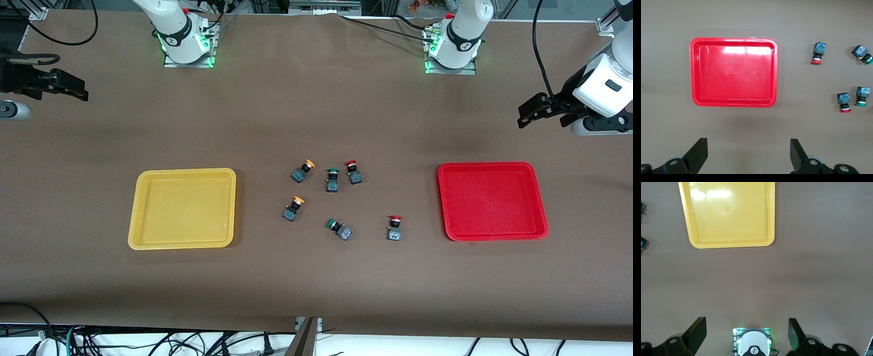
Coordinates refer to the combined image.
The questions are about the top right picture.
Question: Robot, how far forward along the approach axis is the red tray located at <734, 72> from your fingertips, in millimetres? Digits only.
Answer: 407

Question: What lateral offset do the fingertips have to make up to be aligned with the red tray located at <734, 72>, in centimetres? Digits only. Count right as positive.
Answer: -8.5

